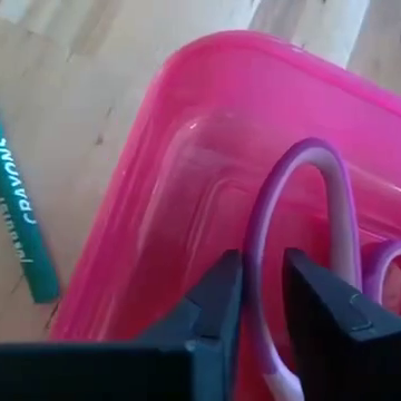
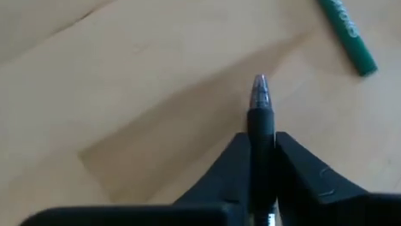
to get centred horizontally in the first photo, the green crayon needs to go right.
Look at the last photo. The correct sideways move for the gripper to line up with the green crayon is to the right.
